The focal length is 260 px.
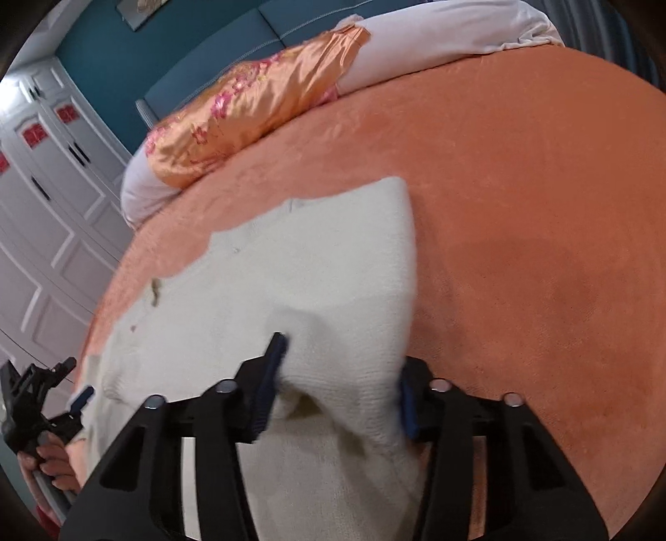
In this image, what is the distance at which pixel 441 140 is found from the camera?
21.4 centimetres

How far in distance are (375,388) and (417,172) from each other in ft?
0.585

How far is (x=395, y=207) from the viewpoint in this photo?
0.512 feet

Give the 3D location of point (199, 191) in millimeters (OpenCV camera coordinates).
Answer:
(-334, -199, 560)

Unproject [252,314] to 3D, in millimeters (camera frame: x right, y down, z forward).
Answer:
(-55, 30, 170)

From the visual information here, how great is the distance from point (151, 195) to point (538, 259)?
0.985m

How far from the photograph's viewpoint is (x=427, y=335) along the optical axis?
0.118 metres

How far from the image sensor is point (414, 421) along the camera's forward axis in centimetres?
6.6

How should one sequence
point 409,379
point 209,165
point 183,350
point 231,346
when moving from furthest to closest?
point 209,165 > point 183,350 > point 231,346 > point 409,379

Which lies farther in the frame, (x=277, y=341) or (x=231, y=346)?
(x=231, y=346)

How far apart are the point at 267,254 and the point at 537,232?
19.1 cm

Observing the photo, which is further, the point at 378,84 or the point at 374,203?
the point at 378,84

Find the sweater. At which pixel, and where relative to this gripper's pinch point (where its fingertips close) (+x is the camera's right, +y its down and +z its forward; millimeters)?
(291, 271), offset (-29, -37, 39)

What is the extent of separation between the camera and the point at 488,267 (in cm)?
12.2

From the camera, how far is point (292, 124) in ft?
1.687

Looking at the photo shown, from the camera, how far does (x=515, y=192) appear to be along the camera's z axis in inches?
5.47

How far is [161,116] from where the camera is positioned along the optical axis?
1143 millimetres

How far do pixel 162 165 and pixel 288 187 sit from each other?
62.4 centimetres
